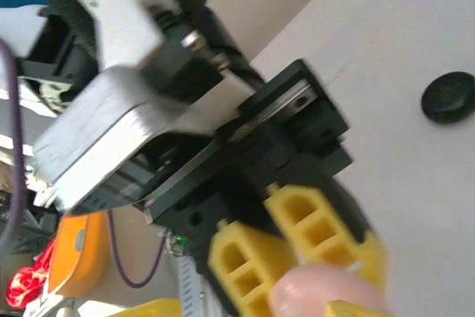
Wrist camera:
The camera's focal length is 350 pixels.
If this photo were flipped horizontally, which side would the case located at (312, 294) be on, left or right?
left

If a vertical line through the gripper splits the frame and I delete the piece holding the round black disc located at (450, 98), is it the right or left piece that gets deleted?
right

